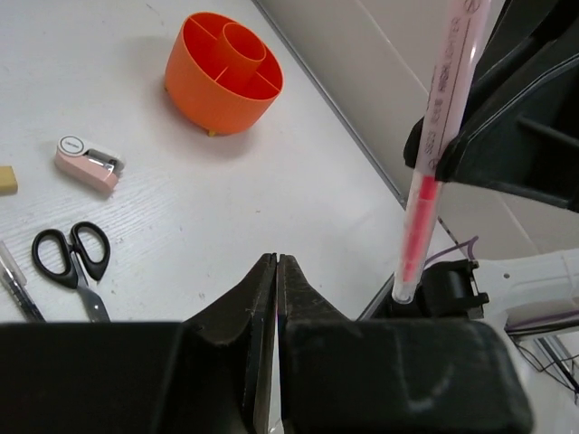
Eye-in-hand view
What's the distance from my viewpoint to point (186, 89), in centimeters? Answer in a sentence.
Seen from the camera, point (186, 89) lies at a depth of 44.5 cm.
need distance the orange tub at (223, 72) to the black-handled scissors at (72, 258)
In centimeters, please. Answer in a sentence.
The Euclidean distance from the orange tub at (223, 72) to the black-handled scissors at (72, 258) measures 27.3 cm.
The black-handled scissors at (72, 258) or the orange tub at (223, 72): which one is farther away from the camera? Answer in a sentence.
In this photo, of the black-handled scissors at (72, 258) and the orange tub at (223, 72), the more distant one is the orange tub.
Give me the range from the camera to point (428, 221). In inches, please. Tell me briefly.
Looking through the camera, point (428, 221) is about 4.5 in away.
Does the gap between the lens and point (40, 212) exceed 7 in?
Yes
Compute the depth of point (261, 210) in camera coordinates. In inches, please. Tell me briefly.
Point (261, 210) lies at roughly 19.8 in from the camera.
